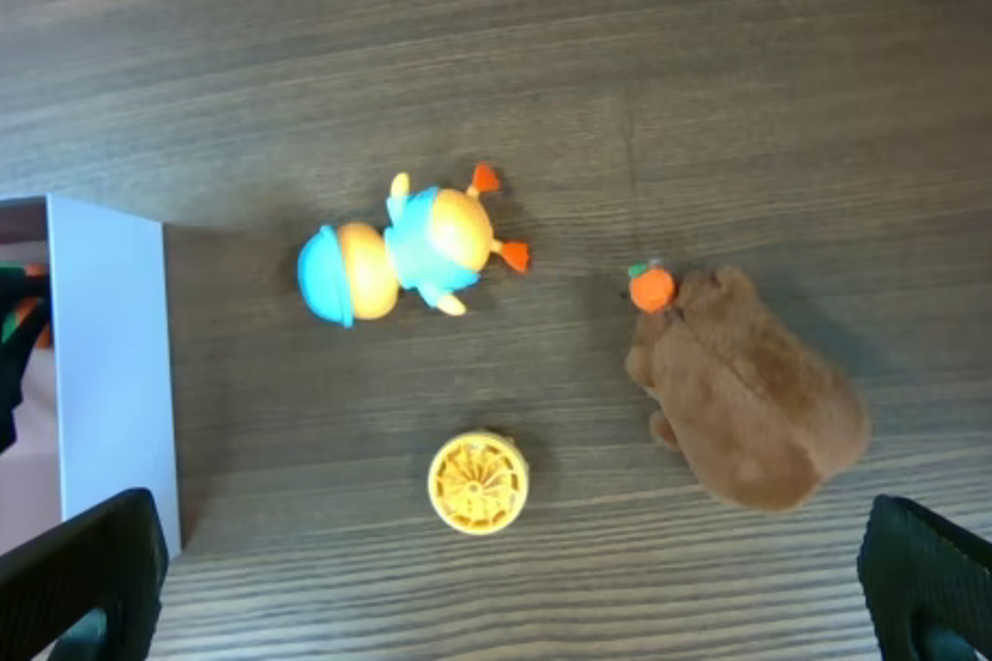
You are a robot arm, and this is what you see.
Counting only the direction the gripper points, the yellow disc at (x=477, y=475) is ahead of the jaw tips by 0.213 m.
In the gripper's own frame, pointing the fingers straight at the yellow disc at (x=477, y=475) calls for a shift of 0.022 m left and 0.176 m down.
